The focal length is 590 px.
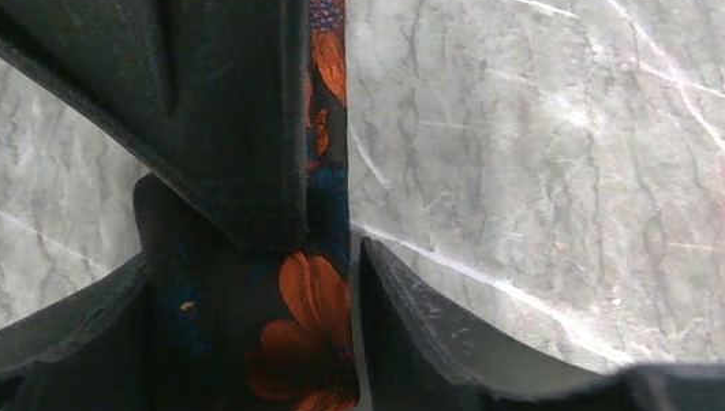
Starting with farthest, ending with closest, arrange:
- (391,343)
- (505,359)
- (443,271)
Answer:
(443,271)
(391,343)
(505,359)

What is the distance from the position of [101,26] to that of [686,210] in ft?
0.495

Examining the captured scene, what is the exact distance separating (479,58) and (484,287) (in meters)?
0.062

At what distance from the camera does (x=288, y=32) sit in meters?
0.087

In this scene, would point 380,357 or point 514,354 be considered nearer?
point 514,354

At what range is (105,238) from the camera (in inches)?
5.92

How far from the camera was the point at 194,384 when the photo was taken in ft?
0.365

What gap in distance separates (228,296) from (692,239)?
12.4cm

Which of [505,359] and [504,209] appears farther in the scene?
[504,209]

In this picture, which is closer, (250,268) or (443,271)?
(250,268)

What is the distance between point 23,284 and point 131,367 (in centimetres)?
7.3

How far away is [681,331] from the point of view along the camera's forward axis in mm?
161

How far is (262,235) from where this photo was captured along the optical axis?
0.108 metres

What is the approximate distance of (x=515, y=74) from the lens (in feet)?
0.543

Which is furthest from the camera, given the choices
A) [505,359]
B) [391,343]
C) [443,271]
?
[443,271]

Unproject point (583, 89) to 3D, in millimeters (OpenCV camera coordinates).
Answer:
(60, -32, 167)

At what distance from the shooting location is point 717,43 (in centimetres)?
17.2

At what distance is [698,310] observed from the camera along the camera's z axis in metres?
0.162

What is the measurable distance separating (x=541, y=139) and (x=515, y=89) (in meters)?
0.015

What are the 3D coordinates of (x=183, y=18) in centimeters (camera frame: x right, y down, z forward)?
(-2.7, -2.8, 8.5)

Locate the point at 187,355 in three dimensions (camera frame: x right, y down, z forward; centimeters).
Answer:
(-3.3, 2.9, 11.0)

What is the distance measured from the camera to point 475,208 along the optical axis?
16.0 centimetres

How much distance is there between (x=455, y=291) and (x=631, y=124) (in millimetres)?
66
